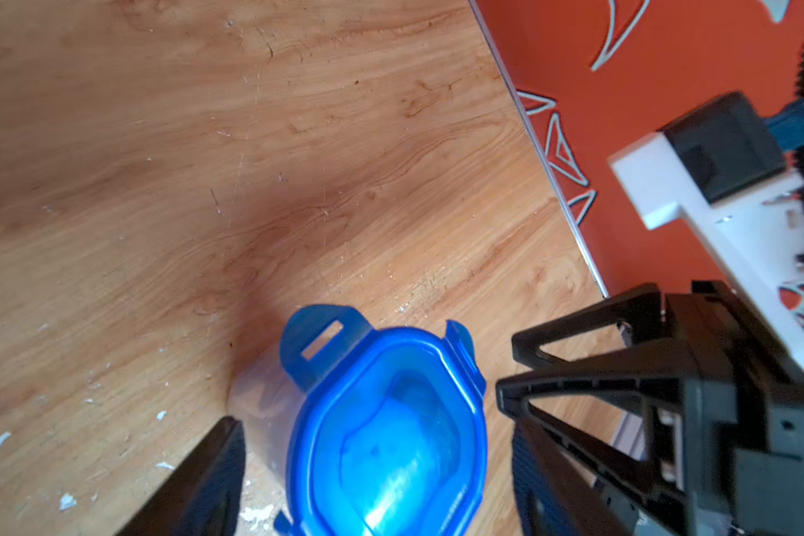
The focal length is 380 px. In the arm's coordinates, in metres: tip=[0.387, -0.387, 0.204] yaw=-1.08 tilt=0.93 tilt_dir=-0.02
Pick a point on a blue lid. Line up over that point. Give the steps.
Blue lid: pixel (388, 458)
Where the gripper would land: (310, 413)
Gap right in the picture ≈ 0.034 m
Gap up in the picture ≈ -0.018 m
Picture right, in the arm's axes = (cos(yaw), sin(yaw)) = (cos(-1.08), sin(-1.08)) = (0.471, -0.882)
Picture up, in the arm's axes = (-sin(yaw), cos(yaw)) = (0.882, 0.471)
Move = gap right × picture right + gap up × picture up = 0.034 × (0.471, -0.882) + (-0.018) × (0.882, 0.471) = (0.000, -0.038) m
Target = tip + move = (0.387, -0.387) + (0.000, -0.038) = (0.387, -0.425) m
Length of the move = √(0.000² + (-0.038)²) = 0.038 m
Lined up already (within 0.02 m)? 0.038 ≥ 0.02, so no
